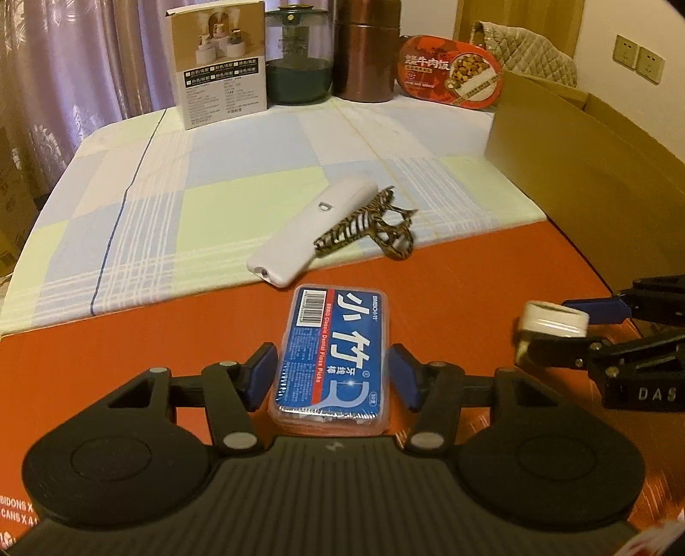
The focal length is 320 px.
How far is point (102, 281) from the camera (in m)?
0.219
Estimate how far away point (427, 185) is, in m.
0.323
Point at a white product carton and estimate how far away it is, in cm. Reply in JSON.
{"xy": [221, 64], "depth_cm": 35.7}
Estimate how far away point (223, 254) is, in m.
0.245
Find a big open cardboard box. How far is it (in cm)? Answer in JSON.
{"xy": [591, 180], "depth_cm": 22.7}
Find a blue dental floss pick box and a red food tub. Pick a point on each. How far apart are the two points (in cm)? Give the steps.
Blue dental floss pick box: at (332, 357), depth ≈ 13.8 cm
Red food tub: at (454, 73), depth ≈ 48.0 cm
Gap in the image plane ≈ 46.5 cm
Depth gap = 48.0 - 13.8 = 34.2 cm
Total distance = √(gap in the image plane² + depth gap²) = √(46.5² + 34.2²) = 57.7 cm
